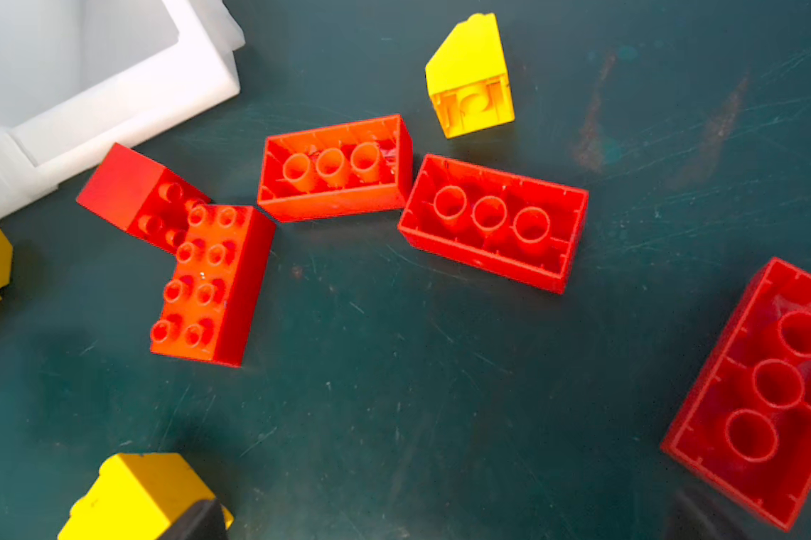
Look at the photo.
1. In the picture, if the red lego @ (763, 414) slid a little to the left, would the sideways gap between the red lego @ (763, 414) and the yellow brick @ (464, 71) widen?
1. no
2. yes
1
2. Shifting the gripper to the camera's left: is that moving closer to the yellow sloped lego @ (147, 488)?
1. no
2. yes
2
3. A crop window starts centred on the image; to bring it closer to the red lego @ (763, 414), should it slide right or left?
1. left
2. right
2
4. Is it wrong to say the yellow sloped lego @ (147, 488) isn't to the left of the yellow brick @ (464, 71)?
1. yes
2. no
1
